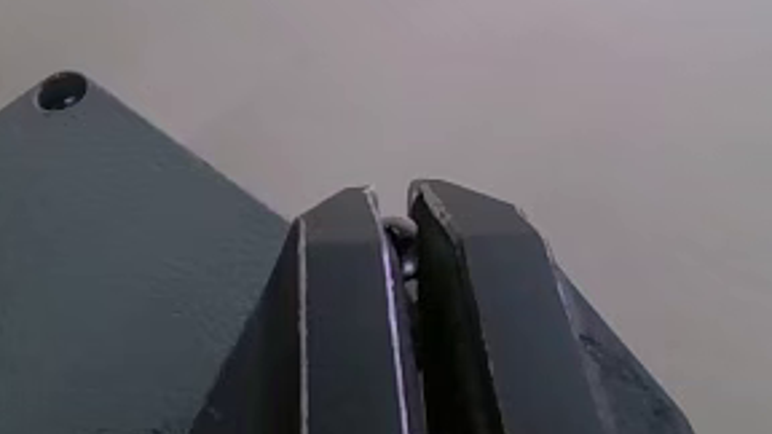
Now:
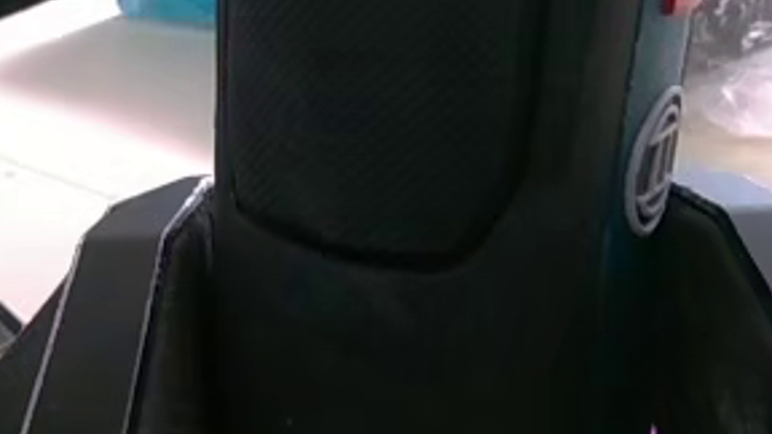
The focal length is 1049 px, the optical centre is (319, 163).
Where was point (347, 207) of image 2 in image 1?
moved
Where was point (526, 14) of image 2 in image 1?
moved
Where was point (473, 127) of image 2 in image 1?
out of view
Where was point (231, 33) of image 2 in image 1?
out of view
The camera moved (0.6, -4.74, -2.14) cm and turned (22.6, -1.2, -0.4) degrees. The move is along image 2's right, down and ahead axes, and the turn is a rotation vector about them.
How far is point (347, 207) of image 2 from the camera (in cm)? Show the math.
Same point in image 1: it moved, so can't triangulate
Depth: about 7.2 cm
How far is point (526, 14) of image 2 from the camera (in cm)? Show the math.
Same point in image 1: it moved, so can't triangulate
Depth: about 6.5 cm
